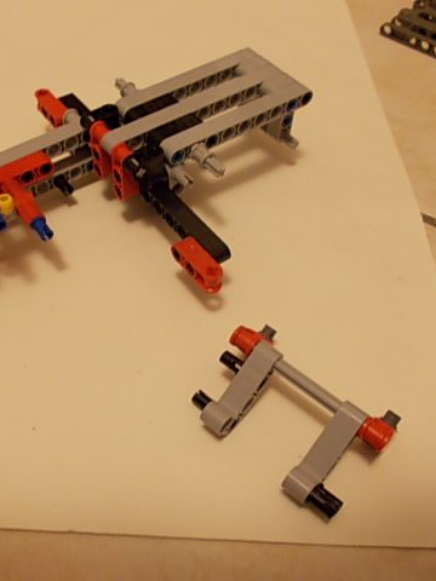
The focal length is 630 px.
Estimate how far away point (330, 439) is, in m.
0.19
